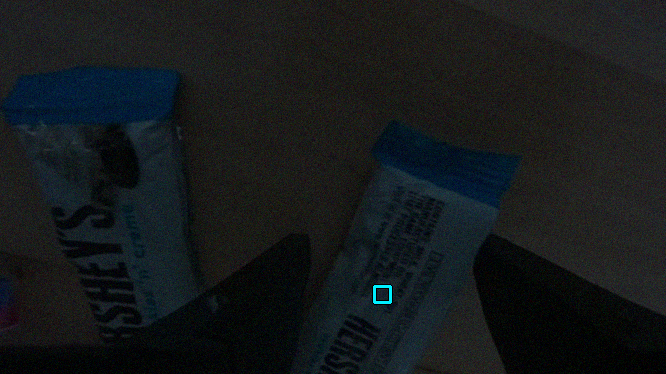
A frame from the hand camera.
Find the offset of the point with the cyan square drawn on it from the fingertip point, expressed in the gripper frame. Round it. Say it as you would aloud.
left one centimetre, down zero centimetres, back one centimetre
